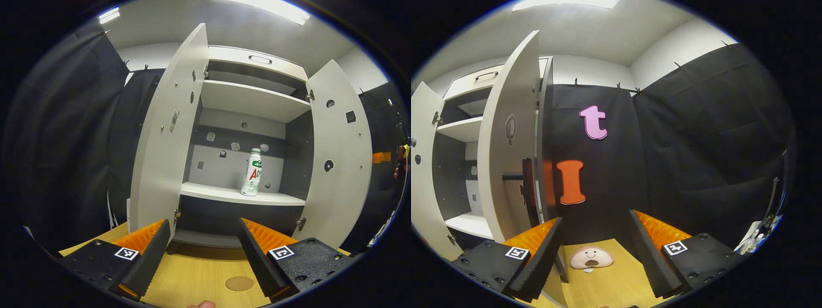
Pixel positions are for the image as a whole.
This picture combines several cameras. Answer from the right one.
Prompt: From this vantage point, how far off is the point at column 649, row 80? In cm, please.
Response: 150.5

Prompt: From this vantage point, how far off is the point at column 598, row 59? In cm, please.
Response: 166.6

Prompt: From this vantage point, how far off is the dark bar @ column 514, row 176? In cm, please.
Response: 11.5

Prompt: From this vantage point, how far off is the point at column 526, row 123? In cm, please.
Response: 23.6

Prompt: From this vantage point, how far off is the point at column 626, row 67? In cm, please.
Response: 177.7

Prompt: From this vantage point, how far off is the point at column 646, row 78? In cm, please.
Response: 154.5

